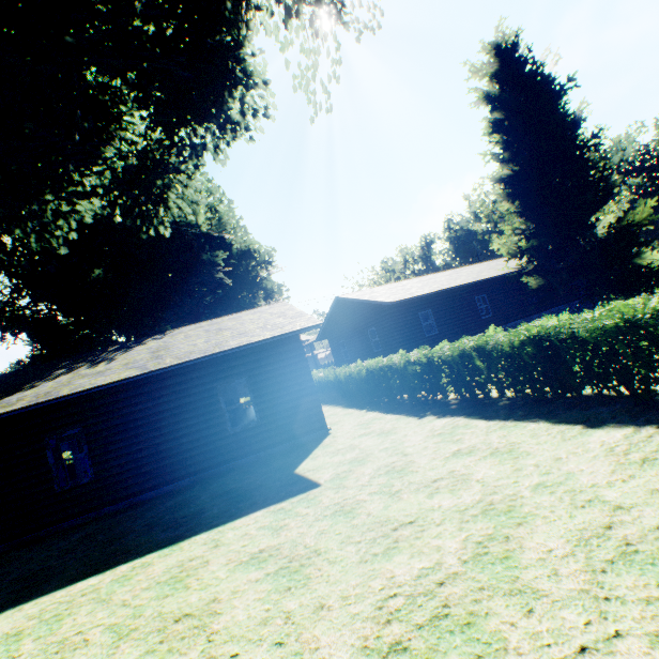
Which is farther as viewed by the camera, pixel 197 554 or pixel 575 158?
pixel 575 158

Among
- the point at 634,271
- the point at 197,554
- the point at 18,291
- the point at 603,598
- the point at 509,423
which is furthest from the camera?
the point at 18,291

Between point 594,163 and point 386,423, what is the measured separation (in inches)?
897

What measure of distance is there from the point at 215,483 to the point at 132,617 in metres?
5.52

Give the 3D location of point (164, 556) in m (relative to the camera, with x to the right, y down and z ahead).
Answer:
(-2.88, 3.96, 5.84)

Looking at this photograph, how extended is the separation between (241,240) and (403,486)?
2933cm

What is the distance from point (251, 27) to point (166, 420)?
39.1 ft

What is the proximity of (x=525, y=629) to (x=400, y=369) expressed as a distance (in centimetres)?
993

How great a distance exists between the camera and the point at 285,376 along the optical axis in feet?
38.0

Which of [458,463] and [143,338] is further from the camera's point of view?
[143,338]

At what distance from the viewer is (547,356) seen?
7.57 metres

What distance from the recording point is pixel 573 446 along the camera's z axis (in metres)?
5.38

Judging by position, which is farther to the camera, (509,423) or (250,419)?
(250,419)

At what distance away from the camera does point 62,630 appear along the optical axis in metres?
4.49

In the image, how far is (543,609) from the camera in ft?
8.99

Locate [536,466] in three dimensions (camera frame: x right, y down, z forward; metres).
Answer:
(3.07, 2.05, 5.08)

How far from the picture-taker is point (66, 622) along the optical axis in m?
4.67

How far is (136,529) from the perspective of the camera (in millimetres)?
7780

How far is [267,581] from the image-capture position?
4224mm

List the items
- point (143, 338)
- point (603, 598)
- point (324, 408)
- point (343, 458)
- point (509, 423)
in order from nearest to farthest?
point (603, 598)
point (509, 423)
point (343, 458)
point (143, 338)
point (324, 408)

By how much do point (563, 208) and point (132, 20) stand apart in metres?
23.6

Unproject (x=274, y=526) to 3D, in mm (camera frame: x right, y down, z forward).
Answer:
(-936, 3348, 5719)

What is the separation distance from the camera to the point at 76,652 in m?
3.95
